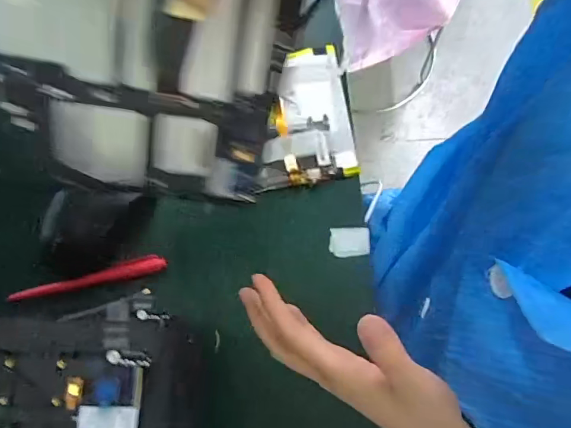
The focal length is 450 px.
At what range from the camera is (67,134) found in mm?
238

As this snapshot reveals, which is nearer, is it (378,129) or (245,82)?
(245,82)

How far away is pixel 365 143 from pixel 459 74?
15.24 inches

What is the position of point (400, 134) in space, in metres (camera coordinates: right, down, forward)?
(0.316, -0.214, 1.270)

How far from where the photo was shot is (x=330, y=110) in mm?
410

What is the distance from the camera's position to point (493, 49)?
1401 mm

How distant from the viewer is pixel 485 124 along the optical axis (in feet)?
1.195

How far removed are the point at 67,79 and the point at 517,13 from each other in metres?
1.499

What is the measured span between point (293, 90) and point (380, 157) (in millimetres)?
867

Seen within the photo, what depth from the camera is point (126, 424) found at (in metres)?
0.165

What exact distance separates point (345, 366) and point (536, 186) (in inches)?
5.97

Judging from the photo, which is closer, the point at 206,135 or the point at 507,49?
the point at 206,135

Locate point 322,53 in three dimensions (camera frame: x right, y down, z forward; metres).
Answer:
(0.034, -0.146, 0.427)

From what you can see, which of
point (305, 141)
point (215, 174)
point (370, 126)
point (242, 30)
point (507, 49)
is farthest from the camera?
point (507, 49)

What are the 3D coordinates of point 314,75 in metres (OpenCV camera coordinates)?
(0.026, -0.124, 0.421)

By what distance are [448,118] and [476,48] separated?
0.288 m

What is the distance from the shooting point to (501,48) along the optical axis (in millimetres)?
1401

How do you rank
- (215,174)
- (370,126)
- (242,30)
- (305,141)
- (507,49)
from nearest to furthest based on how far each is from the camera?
(242,30) < (215,174) < (305,141) < (370,126) < (507,49)

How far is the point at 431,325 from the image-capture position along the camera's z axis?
13.20 inches

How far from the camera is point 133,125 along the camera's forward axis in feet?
0.802

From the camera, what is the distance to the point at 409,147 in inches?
49.44

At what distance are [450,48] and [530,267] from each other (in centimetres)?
132.0

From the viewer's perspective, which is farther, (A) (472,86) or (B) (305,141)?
(A) (472,86)
